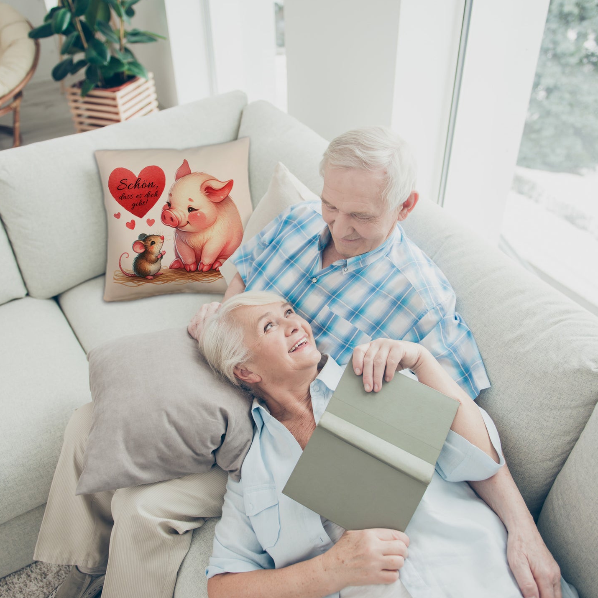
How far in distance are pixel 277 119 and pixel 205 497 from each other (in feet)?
4.55

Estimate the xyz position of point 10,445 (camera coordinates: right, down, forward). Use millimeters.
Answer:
(-751, 382, 1259)

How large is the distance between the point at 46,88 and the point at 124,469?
5.35 meters

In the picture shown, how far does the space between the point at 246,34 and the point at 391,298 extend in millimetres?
2740

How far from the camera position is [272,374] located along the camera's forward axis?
3.55 feet

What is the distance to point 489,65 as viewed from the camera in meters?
1.71

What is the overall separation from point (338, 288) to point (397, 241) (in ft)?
0.63

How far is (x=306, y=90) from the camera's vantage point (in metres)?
2.25

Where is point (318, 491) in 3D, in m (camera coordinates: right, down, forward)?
(0.04, 0.35, 0.88)

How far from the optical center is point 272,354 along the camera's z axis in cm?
107

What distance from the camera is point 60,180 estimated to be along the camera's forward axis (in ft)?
5.46

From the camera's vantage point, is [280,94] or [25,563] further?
[280,94]

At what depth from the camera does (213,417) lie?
1046 mm

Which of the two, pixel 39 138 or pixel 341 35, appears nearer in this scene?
pixel 341 35

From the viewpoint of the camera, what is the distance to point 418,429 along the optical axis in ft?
2.90

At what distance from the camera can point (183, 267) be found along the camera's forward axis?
1.72 m

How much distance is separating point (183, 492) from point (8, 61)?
3394 mm

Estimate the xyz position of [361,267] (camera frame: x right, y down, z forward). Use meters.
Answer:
(0.16, -0.08, 1.23)

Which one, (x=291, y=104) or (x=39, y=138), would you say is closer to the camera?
(x=291, y=104)

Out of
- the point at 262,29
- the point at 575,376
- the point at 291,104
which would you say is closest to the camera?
the point at 575,376

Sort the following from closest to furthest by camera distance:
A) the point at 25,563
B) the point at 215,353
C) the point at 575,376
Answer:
the point at 575,376 < the point at 215,353 < the point at 25,563

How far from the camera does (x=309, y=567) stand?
879 mm

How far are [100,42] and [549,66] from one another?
227cm
